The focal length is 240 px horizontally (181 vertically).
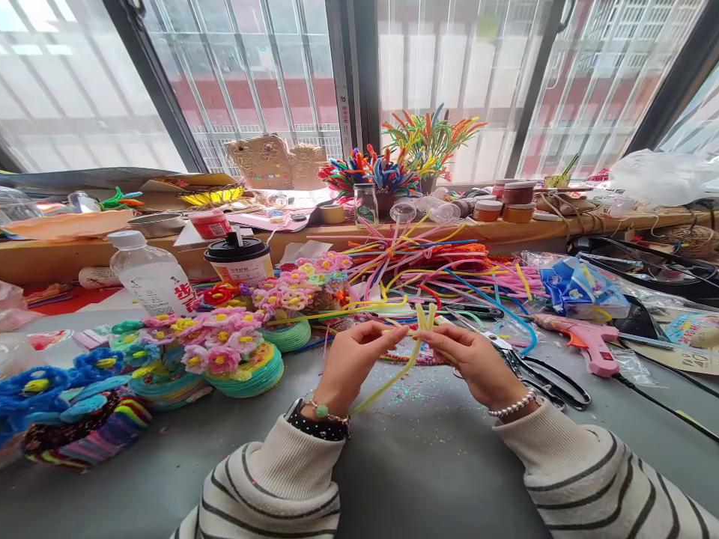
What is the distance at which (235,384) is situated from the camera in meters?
0.272

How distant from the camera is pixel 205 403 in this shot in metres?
0.303

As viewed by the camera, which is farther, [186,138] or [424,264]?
[186,138]

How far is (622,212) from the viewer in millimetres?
559

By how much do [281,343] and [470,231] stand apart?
489mm

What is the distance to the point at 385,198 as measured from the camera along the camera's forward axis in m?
0.632

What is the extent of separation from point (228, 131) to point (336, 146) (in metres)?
0.427

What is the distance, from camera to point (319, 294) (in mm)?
396

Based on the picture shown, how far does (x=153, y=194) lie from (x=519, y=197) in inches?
47.01

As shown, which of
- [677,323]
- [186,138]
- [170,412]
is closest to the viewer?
[170,412]

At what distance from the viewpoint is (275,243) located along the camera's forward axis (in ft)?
1.844

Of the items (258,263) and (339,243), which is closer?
(258,263)

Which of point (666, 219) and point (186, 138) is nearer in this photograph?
point (666, 219)

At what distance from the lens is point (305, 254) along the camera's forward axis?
538mm

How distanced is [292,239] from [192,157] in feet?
2.825

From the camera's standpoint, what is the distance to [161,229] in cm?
57.8

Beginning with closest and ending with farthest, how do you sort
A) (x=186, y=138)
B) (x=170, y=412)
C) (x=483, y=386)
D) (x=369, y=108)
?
(x=483, y=386) < (x=170, y=412) < (x=369, y=108) < (x=186, y=138)

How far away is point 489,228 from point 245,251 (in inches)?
20.21

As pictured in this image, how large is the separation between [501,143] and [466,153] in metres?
0.149

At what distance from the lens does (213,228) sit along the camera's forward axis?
1.561 ft

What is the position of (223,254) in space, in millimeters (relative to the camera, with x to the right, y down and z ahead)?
(-198, -29, 369)

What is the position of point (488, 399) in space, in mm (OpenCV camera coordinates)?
(119, 159, 210)

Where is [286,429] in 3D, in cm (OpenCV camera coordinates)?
(-5.7, 17.0, 20.0)
